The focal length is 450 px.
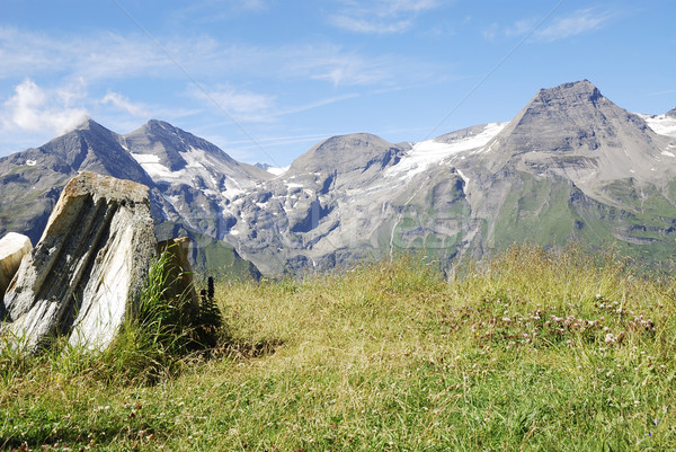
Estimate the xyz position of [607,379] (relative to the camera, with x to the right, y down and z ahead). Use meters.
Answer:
(3.34, 1.90, 5.60)

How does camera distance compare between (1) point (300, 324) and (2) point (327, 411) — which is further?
(1) point (300, 324)

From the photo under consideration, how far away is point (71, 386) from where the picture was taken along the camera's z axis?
5953mm

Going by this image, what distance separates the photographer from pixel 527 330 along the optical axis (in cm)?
760

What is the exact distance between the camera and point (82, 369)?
644 centimetres

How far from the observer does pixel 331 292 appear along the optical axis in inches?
462

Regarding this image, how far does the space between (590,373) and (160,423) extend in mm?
5231

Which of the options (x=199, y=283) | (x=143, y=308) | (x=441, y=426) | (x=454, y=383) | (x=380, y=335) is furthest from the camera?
(x=199, y=283)

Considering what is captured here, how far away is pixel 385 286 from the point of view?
1167 centimetres

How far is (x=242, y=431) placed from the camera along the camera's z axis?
513cm

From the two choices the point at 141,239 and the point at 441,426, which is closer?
the point at 441,426

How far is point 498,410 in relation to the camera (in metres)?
5.21

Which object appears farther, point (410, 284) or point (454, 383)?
point (410, 284)

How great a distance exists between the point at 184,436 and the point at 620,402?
4911mm

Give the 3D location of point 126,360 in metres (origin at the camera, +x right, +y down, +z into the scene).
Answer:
(-3.12, 1.98, 6.68)

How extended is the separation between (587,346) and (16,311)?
9213 millimetres

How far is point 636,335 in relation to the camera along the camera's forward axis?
22.1 feet

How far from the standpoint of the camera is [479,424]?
4922 millimetres

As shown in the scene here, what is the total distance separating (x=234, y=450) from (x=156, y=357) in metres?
3.02

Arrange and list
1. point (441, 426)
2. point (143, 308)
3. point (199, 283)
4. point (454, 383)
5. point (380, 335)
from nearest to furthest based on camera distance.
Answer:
point (441, 426) → point (454, 383) → point (143, 308) → point (380, 335) → point (199, 283)

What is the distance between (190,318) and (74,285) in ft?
6.61

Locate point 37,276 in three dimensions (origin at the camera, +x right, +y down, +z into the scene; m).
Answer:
(-5.06, 0.85, 7.62)

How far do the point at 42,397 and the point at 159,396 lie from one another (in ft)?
4.45
